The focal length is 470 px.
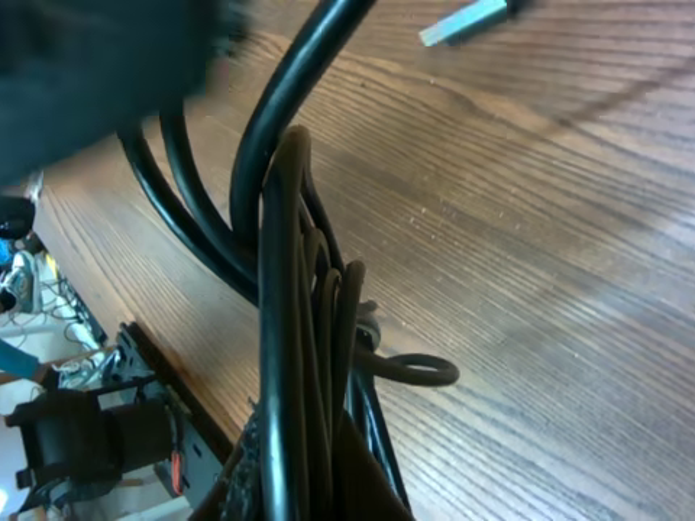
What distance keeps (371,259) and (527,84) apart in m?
0.154

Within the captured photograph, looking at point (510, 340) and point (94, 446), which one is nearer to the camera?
point (510, 340)

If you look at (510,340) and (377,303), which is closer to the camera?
(510,340)

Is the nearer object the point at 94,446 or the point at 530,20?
the point at 530,20

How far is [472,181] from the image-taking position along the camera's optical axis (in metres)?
0.307

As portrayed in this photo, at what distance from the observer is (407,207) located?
1.104 feet

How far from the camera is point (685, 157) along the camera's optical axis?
24.0cm

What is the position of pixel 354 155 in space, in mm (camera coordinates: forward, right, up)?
(367, 5, 82)

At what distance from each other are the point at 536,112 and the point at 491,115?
27 millimetres

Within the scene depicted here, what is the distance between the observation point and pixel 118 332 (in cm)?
56.2

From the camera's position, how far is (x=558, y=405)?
10.77 inches

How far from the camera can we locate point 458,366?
310 millimetres

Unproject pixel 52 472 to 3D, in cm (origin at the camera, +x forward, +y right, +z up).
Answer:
(35.2, -23.1, -16.7)

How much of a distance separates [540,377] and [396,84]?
220 mm

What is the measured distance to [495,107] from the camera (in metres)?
0.299

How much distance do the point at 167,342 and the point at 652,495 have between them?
458mm

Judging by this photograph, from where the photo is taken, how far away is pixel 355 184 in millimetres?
365
